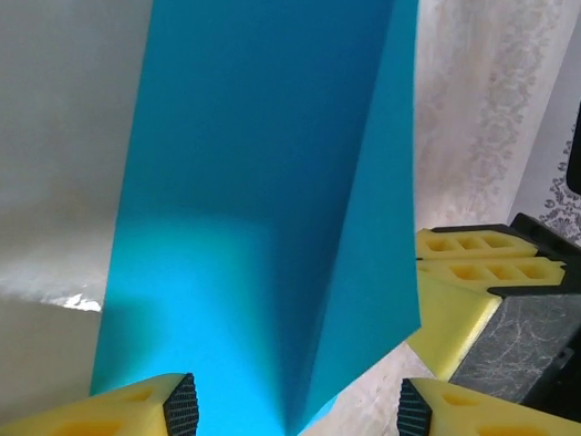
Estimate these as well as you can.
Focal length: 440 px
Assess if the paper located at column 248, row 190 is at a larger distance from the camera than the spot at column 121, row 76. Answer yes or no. yes
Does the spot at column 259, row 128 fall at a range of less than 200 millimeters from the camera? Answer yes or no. yes
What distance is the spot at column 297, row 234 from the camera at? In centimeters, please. 13.9
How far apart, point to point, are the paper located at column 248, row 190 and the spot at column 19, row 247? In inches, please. 2.2
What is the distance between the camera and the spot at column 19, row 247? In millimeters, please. 69
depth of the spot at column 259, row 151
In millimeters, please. 112
